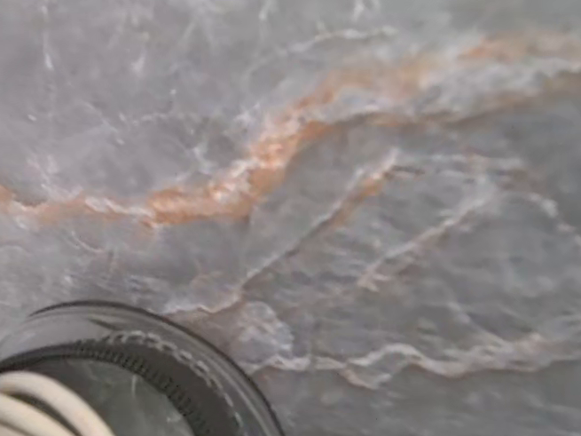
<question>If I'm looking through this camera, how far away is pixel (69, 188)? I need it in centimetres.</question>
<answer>11.0 cm or so.</answer>
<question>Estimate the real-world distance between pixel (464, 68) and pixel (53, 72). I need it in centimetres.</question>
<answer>The distance is about 7.0 cm.</answer>
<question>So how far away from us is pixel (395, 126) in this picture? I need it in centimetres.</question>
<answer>Somewhere near 9.8 cm.</answer>
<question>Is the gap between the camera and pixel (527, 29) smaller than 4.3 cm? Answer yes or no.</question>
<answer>no</answer>
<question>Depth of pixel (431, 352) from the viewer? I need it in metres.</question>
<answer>About 0.097 m from the camera.</answer>
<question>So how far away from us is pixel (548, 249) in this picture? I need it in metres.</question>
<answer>0.094 m or so.</answer>
